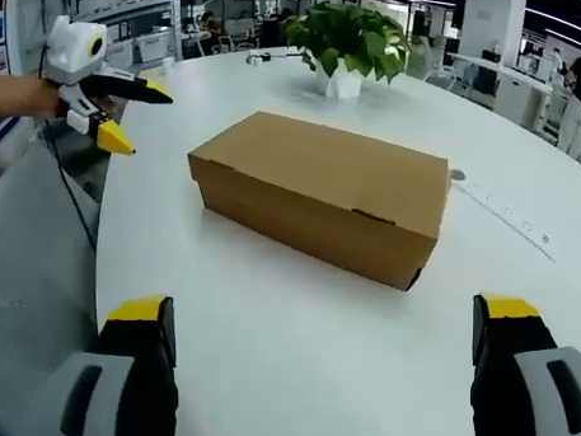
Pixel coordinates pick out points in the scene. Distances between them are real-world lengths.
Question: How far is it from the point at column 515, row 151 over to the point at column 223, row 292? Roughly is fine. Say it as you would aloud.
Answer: seventy-three centimetres

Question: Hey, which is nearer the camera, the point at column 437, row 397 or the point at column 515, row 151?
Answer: the point at column 437, row 397

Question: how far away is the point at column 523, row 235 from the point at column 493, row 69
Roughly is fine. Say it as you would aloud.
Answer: three hundred thirteen centimetres

